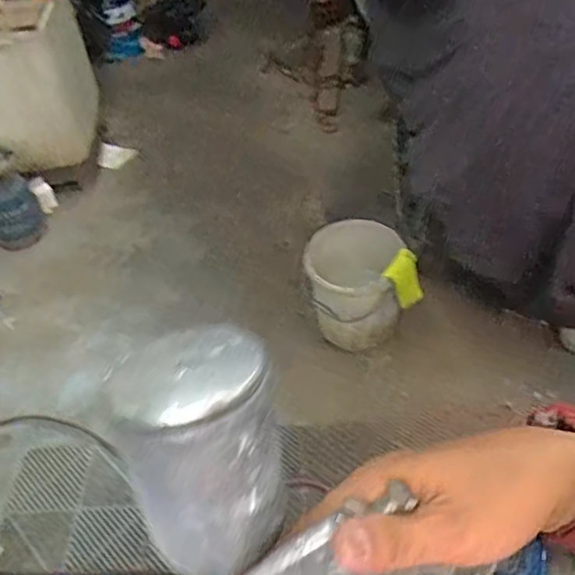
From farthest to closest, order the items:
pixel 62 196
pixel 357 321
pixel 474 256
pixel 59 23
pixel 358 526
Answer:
pixel 62 196, pixel 59 23, pixel 357 321, pixel 474 256, pixel 358 526

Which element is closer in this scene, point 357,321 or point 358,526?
point 358,526

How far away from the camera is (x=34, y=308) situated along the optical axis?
83.74 inches

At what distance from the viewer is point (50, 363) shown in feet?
6.660

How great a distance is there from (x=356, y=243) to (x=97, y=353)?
36.35 inches

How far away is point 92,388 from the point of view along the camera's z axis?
6.371 feet

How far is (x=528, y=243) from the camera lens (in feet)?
4.853

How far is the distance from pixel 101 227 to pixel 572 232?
1680mm

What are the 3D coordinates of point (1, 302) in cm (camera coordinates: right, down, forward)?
(-101.6, 5.4, 216.7)

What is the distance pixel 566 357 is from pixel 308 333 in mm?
770

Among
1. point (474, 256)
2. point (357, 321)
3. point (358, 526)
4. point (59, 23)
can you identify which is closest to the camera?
point (358, 526)

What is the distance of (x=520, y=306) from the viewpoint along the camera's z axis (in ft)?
5.679

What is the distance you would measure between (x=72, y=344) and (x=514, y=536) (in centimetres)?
195.0

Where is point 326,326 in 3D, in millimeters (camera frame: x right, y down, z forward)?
(120, 117, 1855)

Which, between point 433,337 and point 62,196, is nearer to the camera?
point 433,337

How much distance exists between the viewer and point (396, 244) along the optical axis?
1901mm

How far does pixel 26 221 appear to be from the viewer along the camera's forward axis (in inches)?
91.65

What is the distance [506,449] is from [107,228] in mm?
2238

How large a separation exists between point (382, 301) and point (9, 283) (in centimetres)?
136.5

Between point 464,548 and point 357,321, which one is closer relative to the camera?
point 464,548

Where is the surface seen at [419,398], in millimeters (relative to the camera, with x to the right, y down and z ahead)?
(402, 338, 1854)

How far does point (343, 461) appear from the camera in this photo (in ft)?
5.290

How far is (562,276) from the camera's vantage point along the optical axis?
1563 mm
